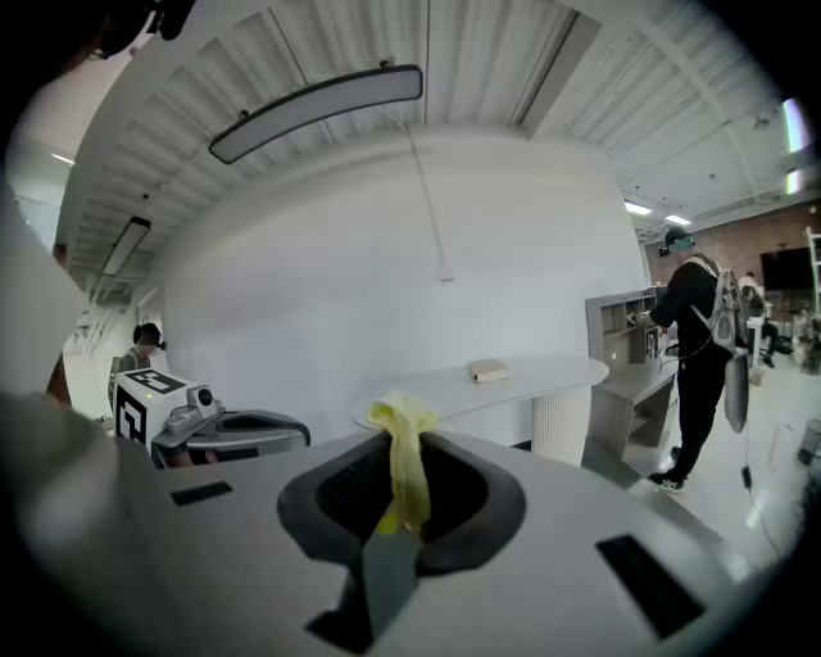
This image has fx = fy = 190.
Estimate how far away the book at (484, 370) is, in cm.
90.9
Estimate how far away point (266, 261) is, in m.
1.176
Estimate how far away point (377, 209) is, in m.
1.129
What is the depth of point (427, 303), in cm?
115.5
